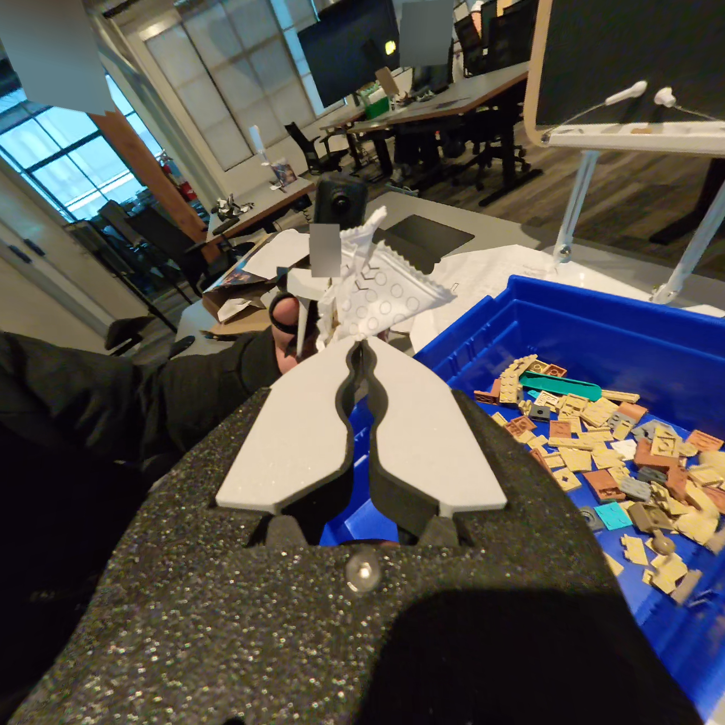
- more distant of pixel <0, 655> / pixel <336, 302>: Pixel <0, 655>.
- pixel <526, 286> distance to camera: 28.5 cm.
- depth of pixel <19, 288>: 237.5 cm.
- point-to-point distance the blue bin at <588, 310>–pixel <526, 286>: 5.5 cm.
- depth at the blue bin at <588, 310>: 25.1 cm.
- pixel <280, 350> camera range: 29.9 cm.
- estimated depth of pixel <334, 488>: 6.9 cm.
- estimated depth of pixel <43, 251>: 271.1 cm.
